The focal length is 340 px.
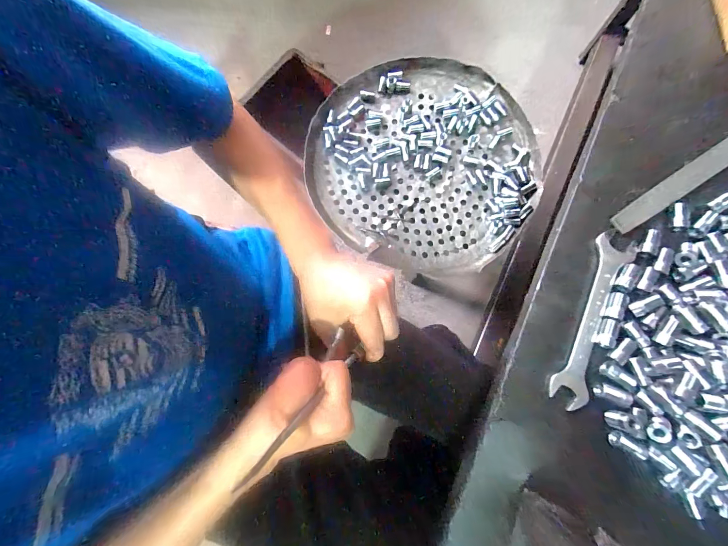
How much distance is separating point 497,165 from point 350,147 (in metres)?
0.258

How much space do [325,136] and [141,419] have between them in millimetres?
492

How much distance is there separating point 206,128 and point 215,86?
0.033m

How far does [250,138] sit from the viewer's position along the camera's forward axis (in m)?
0.329

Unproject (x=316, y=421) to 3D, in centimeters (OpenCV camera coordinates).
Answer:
(-3.4, 10.7, 24.3)

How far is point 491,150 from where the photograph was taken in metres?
0.595

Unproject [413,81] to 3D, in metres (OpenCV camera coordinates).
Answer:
(0.092, -0.350, 0.616)

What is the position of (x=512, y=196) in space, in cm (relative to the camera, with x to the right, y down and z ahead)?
(24.6, -12.7, 55.9)

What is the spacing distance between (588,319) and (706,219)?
15.8 cm

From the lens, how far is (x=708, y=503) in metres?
0.287

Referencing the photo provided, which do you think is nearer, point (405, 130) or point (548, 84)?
point (405, 130)

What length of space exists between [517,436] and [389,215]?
14.65 inches

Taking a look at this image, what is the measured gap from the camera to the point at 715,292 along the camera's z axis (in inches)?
12.11

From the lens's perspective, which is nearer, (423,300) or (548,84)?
(423,300)

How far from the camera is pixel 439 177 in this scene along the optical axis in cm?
59.3

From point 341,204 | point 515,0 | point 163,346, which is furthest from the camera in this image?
point 515,0

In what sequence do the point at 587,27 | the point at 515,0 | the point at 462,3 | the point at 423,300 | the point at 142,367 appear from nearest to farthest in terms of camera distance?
1. the point at 142,367
2. the point at 423,300
3. the point at 587,27
4. the point at 515,0
5. the point at 462,3

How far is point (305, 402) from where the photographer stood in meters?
0.249

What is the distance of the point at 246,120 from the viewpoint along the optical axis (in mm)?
322

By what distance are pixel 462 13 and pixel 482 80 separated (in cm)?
99.6

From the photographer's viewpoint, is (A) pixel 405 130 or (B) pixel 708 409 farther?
(A) pixel 405 130

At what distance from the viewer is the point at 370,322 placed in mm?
280

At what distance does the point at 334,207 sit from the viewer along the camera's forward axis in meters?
0.557
